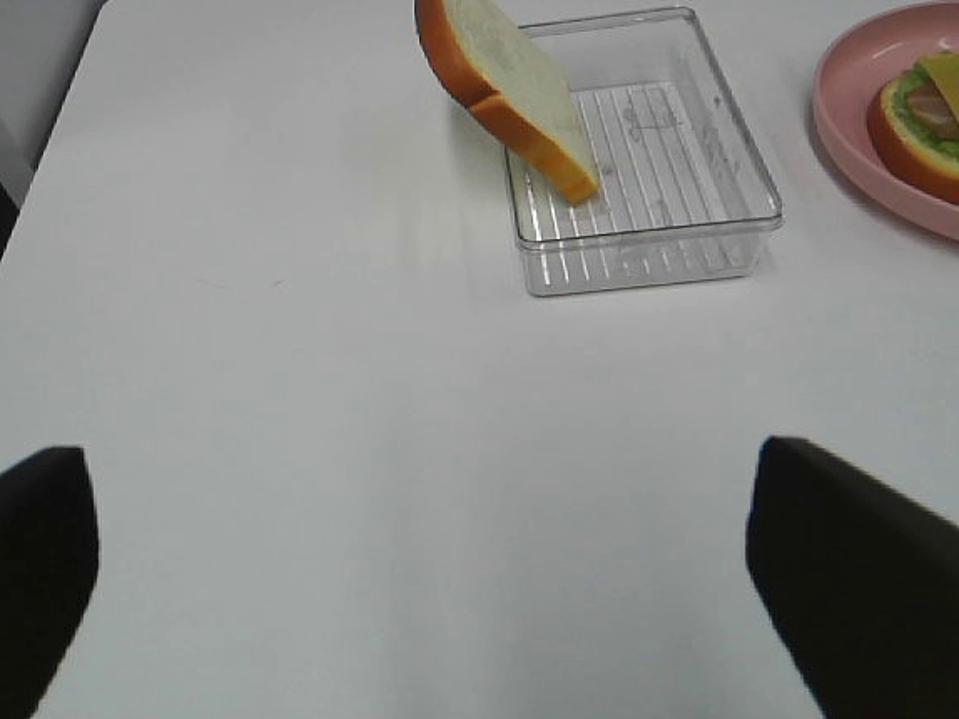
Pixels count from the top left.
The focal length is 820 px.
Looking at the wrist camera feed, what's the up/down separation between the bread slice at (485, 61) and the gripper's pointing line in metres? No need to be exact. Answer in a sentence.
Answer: Shift 0.03 m up to line up.
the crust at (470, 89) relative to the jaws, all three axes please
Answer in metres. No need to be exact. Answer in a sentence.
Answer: The move is 0.03 m to the right, 0.01 m up and 0.33 m forward.
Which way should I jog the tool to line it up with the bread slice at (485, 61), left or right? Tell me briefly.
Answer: Right, as far as I can tell.
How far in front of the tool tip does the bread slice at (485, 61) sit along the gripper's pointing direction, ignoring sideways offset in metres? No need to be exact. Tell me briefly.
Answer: 0.34 m in the pointing direction.
